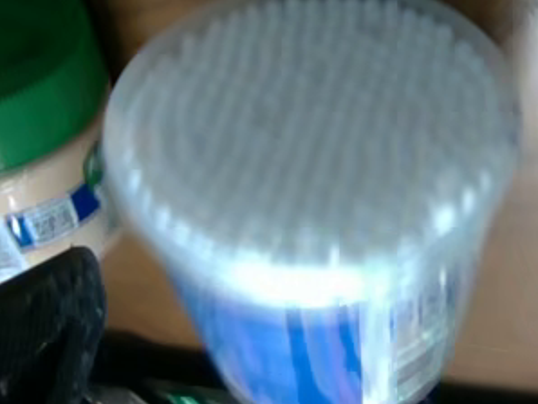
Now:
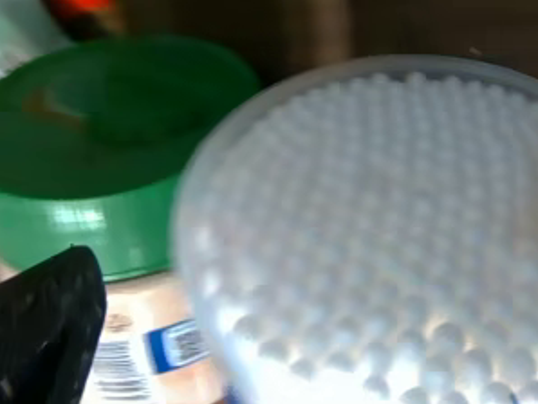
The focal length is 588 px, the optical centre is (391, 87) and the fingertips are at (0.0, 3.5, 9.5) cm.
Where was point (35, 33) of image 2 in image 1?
out of view
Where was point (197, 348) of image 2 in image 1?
[58, 224]
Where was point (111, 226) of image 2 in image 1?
out of view
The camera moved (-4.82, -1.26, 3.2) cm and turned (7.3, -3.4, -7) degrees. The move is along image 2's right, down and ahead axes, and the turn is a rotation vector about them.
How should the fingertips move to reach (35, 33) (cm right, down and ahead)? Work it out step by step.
In image 1: out of view, so can't triangulate
Depth by eye ≈ 16.8 cm
Right of the camera = (x - centre x) * depth / focal length = (35 - 391) * 16.8 / 588 = -10.2 cm
Down from the camera = (y - centre y) * depth / focal length = (33 - 87) * 16.8 / 588 = -1.5 cm
Offset = (right, down, depth) - fingertips = (-10.2, -1.5, 16.8) - (0.0, 3.5, 9.5) = (-10.2, -5.0, 7.3) cm
Between the fingers? no
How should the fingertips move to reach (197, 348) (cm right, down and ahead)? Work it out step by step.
In image 1: (58, 224)
Lens distortion: small
With the camera's turn undone = (58, 224) rotated by (-7.3, 3.4, 7) degrees = (74, 259)
Disparity in x = 74 - 197 = -123 px
Pixels from centre = 74 - 391 = -317 px
Depth = (focal length * move right - pixels from centre * move ahead) / disparity = (588 * (-4.82) - (-317) * 3.2) / (-123) = (-2834.16 - (-1014.4)) / (-123) = -1819.76 / (-123) = 14.8 cm
Right of the camera = (x - centre x) * depth / focal length = (197 - 391) * 14.8 / 588 = -4.9 cm
Down from the camera = (y - centre y) * depth / focal length = (348 - 87) * 14.8 / 588 = 6.6 cm
Offset = (right, down, depth) - fingertips = (-4.9, 6.6, 14.8) - (0.0, 3.5, 9.5) = (-4.9, 3.1, 5.3) cm
Between the fingers? no
